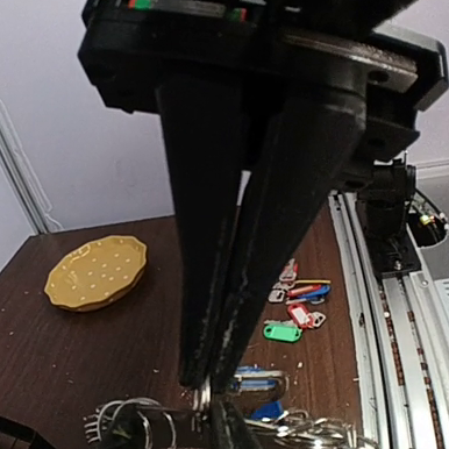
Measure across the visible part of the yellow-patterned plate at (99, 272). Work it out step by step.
Actual size ~ 18.9 cm
Edges: (50, 297), (145, 249)
Size in the image = sqrt((145 - 50)**2 + (297 - 249)**2) = 106 px
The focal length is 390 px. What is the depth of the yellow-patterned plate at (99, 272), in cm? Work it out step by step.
Depth = focal length * actual size / size in the image = 390 * 18.9 / 106 = 69.5 cm
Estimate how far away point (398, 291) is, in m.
0.450
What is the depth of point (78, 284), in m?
0.676
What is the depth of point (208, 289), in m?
0.087
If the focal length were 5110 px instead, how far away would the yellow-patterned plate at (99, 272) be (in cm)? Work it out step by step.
Depth = focal length * actual size / size in the image = 5110 * 18.9 / 106 = 911.1 cm
